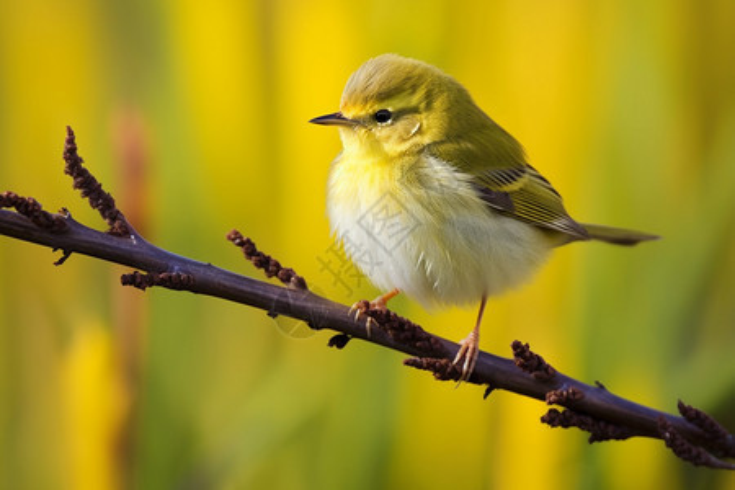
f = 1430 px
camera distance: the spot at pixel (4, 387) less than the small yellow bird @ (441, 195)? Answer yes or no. No.
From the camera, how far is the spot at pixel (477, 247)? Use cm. Roughly 38.5 cm.
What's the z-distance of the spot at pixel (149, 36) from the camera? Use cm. Roughly 47.4 cm.
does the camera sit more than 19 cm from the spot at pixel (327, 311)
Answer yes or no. Yes.
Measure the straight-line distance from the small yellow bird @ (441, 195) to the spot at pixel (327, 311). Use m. Roughly 0.082 m.
